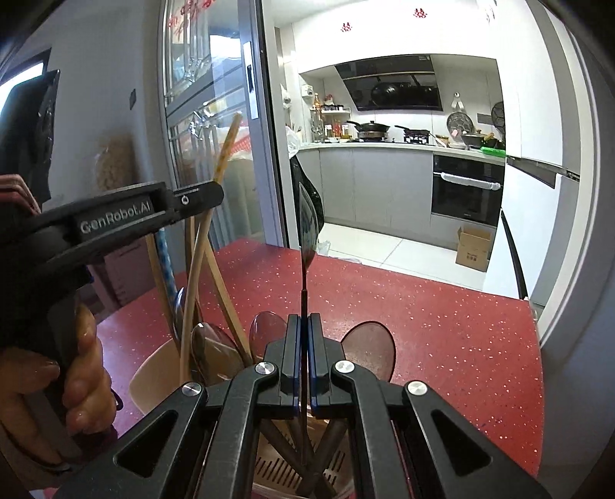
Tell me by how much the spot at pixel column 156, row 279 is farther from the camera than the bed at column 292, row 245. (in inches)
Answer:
I'd need a view that shows the bed, and this one doesn't.
whats closer to the camera the spot at pixel column 301, row 337 or the spot at pixel column 214, row 319
Answer:
The spot at pixel column 301, row 337.
Point to a dark spoon, then give the depth in inches.
Answer:
column 308, row 223, 5.2 inches
